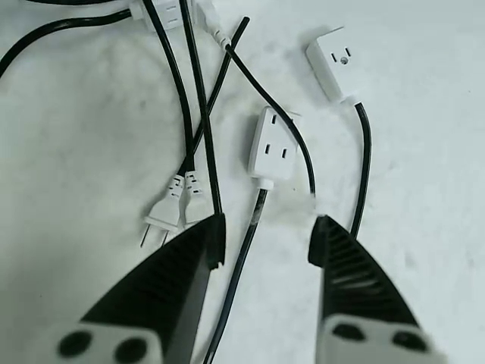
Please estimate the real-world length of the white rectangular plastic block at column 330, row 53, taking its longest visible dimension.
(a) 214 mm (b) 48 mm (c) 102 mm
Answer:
(b) 48 mm
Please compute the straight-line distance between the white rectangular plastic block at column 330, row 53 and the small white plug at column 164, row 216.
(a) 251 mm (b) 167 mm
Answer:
(b) 167 mm
